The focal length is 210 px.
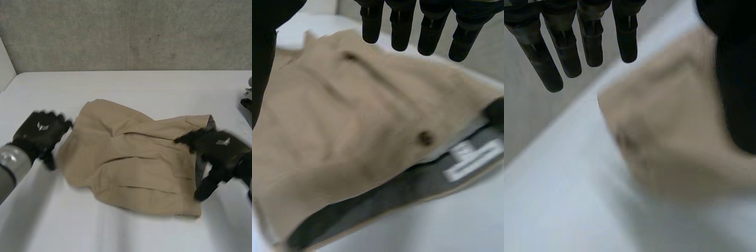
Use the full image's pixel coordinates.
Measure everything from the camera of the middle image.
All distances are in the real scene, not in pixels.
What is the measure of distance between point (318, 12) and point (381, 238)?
931mm

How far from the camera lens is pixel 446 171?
285mm

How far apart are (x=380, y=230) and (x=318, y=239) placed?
0.200 ft

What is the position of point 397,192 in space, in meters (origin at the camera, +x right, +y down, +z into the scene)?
(0.023, 0.079, 0.246)

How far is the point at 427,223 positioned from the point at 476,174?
0.108 metres

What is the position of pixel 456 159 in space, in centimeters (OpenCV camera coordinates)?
(10.9, 4.7, 29.9)

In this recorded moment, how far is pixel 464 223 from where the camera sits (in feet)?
0.756

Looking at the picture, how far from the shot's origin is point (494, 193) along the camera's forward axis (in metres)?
0.277

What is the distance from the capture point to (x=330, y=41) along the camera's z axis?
44.4 centimetres

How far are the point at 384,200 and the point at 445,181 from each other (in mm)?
89

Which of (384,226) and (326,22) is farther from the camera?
(326,22)

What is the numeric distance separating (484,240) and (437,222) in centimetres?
4.9

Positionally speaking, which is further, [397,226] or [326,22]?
[326,22]

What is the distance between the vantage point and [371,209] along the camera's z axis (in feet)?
0.736

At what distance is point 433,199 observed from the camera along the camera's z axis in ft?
0.809

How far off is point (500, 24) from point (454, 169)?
1.799ft

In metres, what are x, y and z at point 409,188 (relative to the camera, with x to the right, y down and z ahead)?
(0.038, 0.075, 0.255)

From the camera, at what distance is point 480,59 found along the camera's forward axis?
689mm

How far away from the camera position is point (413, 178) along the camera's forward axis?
0.877 ft

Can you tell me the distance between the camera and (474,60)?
0.701m
